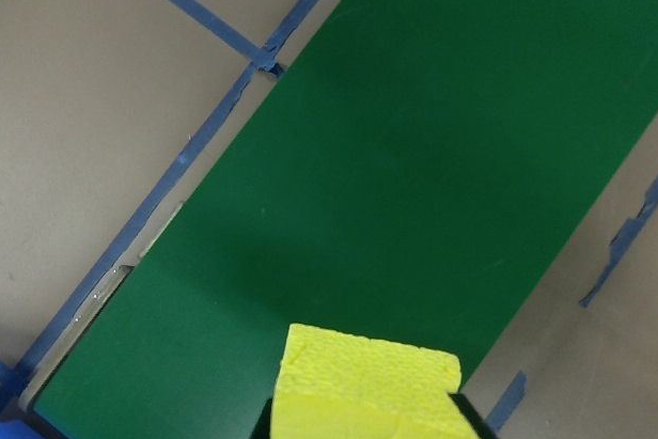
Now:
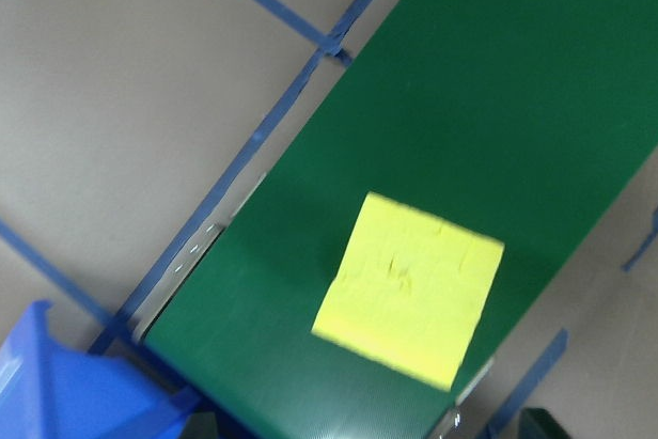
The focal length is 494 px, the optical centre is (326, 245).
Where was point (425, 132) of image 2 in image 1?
[365, 161]
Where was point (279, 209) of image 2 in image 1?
[197, 249]
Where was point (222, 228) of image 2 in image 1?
[129, 269]
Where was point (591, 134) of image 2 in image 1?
[548, 163]
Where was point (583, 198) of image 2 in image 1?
[541, 235]
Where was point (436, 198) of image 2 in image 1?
[378, 235]
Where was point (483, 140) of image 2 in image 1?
[430, 170]
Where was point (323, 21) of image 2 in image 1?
[256, 33]
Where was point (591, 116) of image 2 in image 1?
[547, 144]
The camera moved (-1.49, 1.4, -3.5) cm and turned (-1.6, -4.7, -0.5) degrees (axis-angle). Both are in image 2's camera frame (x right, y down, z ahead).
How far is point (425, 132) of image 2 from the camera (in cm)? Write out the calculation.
Match in image 1: (365, 161)
Lens distortion: small
With the camera's turn undone = (365, 161) rotated by (1.6, 4.7, 0.5) degrees = (407, 146)
Disparity in x = 407 - 425 = -18 px
Pixels from centre = 407 - 326 = 81 px
Depth = (focal length × move right - pixels from centre × move ahead) / disparity = (494 × (-1.49) - 81 × (-3.5)) / (-18) = (-736.06 - (-283.5)) / (-18) = -452.56 / (-18) = 25.1 cm
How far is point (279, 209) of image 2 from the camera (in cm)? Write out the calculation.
Match in image 1: (197, 249)
Lens distortion: small
With the camera's turn undone = (197, 249) rotated by (1.6, 4.7, 0.5) degrees = (239, 234)
Disparity in x = 239 - 279 = -40 px
Pixels from centre = 239 - 326 = -87 px
Depth = (focal length × move right - pixels from centre × move ahead) / disparity = (494 × (-1.49) - (-87) × (-3.5)) / (-40) = (-736.06 - 304.5) / (-40) = -1040.56 / (-40) = 26.0 cm
